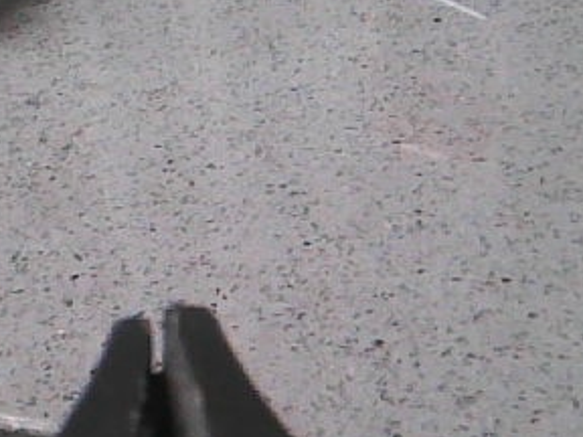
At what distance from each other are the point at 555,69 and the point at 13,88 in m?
0.210

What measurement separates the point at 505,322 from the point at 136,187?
12.9 cm

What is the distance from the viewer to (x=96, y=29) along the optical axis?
1.390 ft

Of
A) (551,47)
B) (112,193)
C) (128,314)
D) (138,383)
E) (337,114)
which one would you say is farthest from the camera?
(551,47)

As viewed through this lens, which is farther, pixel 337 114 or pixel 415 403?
pixel 337 114

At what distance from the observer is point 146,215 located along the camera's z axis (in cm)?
33.3

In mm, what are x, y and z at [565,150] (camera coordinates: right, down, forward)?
(91, -23, 351)

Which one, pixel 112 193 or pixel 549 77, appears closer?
pixel 112 193

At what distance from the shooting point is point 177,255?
12.58 inches

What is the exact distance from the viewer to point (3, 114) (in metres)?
0.380

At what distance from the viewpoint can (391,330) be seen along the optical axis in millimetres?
295

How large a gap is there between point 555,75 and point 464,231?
0.305 feet

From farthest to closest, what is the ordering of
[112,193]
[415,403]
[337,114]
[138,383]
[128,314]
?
[337,114] → [112,193] → [128,314] → [415,403] → [138,383]

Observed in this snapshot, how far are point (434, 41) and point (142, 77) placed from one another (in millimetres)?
117

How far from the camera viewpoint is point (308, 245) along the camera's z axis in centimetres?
32.1

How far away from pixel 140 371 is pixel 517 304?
218 millimetres

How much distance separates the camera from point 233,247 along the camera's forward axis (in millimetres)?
321

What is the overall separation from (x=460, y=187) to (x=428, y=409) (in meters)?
0.090

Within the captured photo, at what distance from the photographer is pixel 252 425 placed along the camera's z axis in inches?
3.51

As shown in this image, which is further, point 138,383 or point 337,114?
point 337,114

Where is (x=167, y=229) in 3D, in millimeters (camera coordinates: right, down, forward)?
(-41, 4, 328)

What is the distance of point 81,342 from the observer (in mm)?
294

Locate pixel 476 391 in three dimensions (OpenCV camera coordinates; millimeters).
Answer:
(48, 45, 280)
